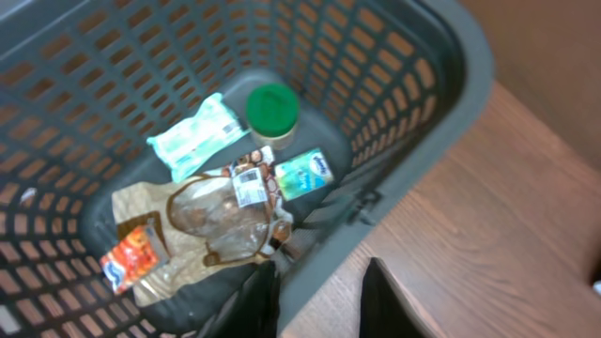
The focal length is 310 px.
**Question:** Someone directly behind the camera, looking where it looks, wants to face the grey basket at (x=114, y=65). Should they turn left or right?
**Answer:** Left

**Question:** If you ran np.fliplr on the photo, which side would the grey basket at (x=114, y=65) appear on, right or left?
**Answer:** Right

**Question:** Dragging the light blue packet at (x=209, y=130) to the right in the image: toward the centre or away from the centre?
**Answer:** Toward the centre

